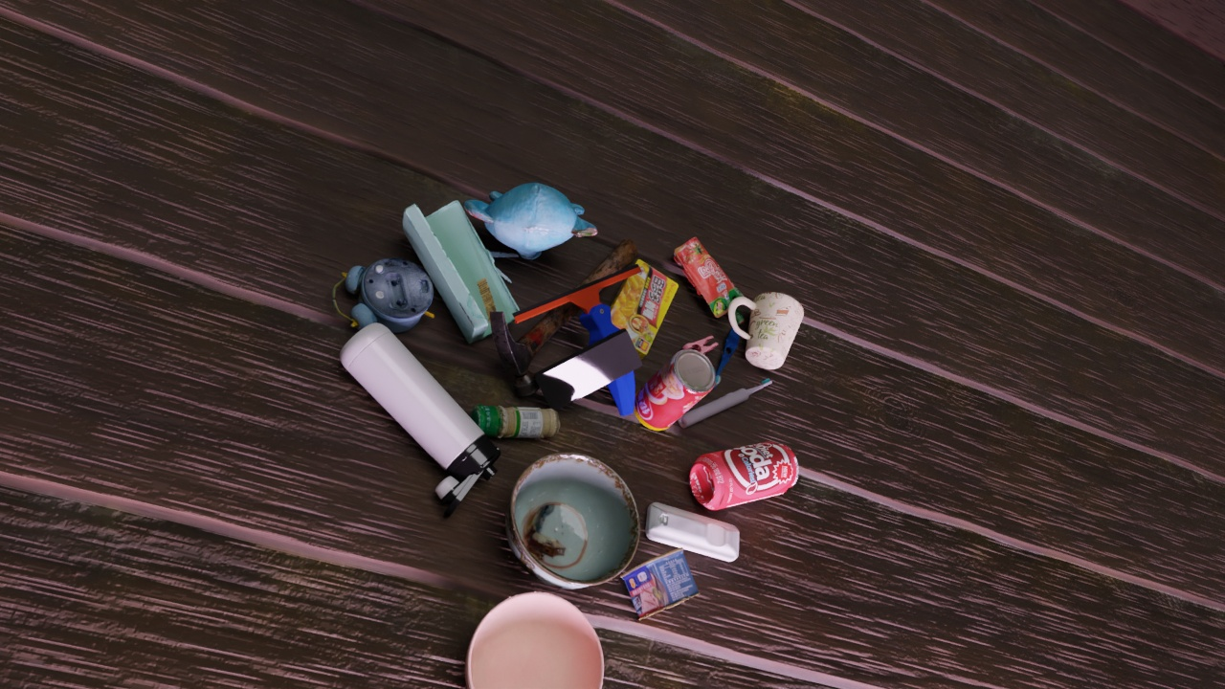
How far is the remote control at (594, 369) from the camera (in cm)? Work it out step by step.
Opposite edges: (542, 395), (634, 347)
Physical span parallel to the image plane ≈ 13.4 cm
Span in pixels = √((634 − 542)² + (395 − 347)²) = 104 px
Focal length ≈ 880 px
Depth = focal length × physical span ÷ span in pixels = 880 × 13.4 ÷ 104 = 113.4 cm
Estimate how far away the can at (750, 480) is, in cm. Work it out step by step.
Opposite edges: (689, 486), (798, 465)
Physical span parallel to the image plane ≈ 15.0 cm
Span in pixels = √((798 − 689)² + (486 − 465)²) = 111 px
Depth = focal length × physical span ÷ span in pixels = 880 × 15.0 ÷ 111 = 118.9 cm
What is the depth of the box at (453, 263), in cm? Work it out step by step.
Opposite edges: (412, 204), (490, 334)
Physical span parallel to the image plane ≈ 19.9 cm
Span in pixels = √((490 − 412)² + (334 − 204)²) = 152 px
Depth = focal length × physical span ÷ span in pixels = 880 × 19.9 ÷ 152 = 115.2 cm
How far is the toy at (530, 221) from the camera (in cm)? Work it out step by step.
Opposite edges: (463, 203), (597, 232)
Physical span parallel to the image plane ≈ 19.2 cm
Span in pixels = √((597 − 463)² + (232 − 203)²) = 137 px
Depth = focal length × physical span ÷ span in pixels = 880 × 19.2 ÷ 137 = 123.3 cm
